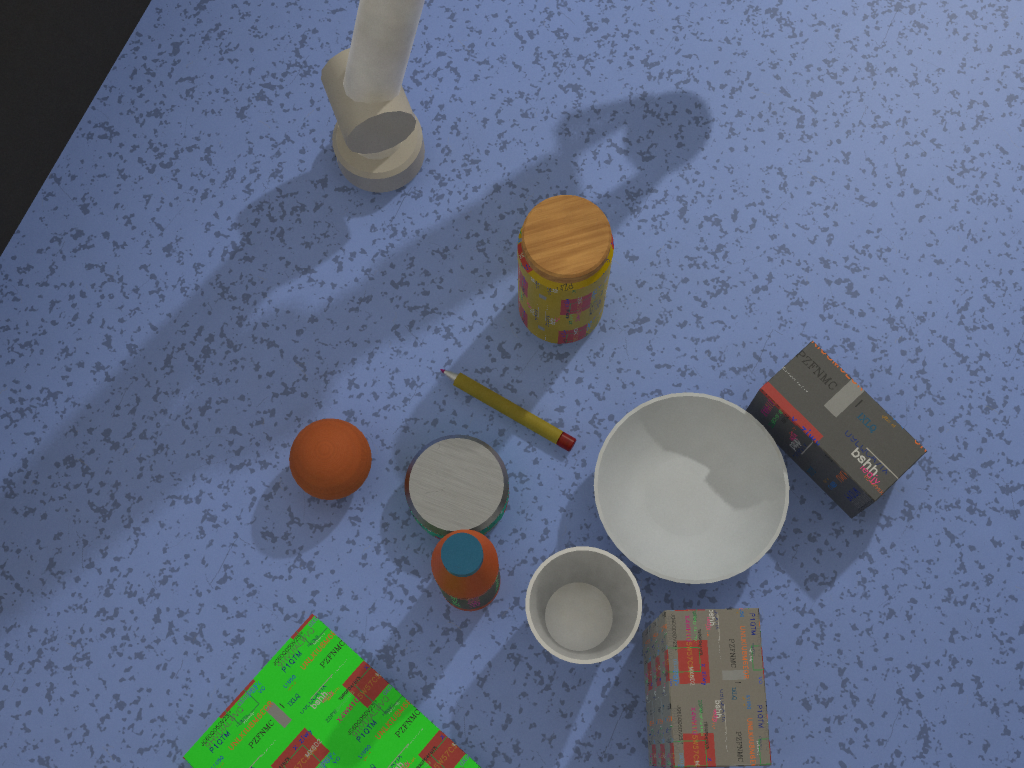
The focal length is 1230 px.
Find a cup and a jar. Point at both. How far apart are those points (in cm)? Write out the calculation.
Cup: pixel (583, 605), depth ≈ 100.0 cm
Jar: pixel (563, 268), depth ≈ 92.4 cm
Offset across the image ≈ 26.7 cm
Depth offset = 100.0 − 92.4 = 7.6 cm
Straight-line distance = √(offset across the image² + depth offset²) = √(26.7² + 7.6²) = 27.8 cm
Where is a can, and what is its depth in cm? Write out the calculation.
Pixel: (457, 486)
Edges: (405, 491), (508, 480)
Apparent size = √((508 − 405)² + (491 − 480)²) = 104 px
True size ≈ 8.4 cm
Distance = focal length × true size / apparent size = 1230 × 8.4 / 104 = 99.3 cm
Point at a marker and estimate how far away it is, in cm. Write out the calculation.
Pixel: (511, 410)
Edges: (440, 369), (573, 445)
Apparent size = √((573 − 440)² + (445 − 369)²) = 153 px
True size ≈ 13.1 cm
Distance = focal length × true size / apparent size = 1230 × 13.1 / 153 = 105.3 cm
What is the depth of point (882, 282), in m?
1.083
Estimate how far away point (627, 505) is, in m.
1.017
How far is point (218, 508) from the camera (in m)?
1.030
